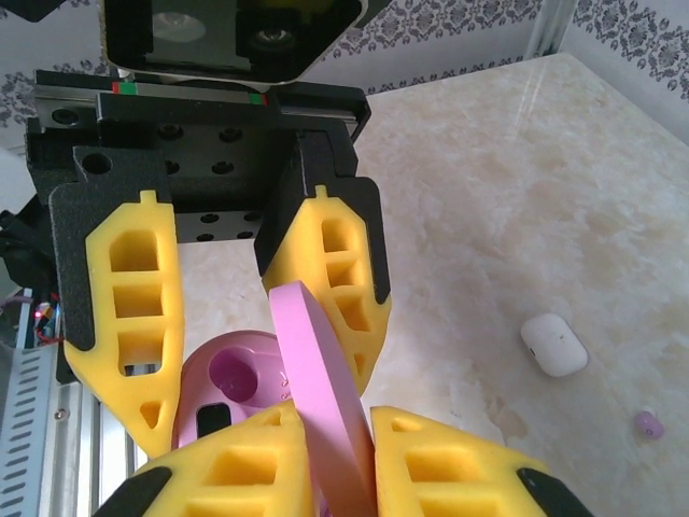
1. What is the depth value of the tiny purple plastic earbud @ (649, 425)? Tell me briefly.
I'd estimate 0.357 m.
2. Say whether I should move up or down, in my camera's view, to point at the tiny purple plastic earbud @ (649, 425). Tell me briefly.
Go down to aim at the tiny purple plastic earbud @ (649, 425).
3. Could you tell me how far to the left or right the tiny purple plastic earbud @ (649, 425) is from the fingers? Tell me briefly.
0.260 m right, more or less.
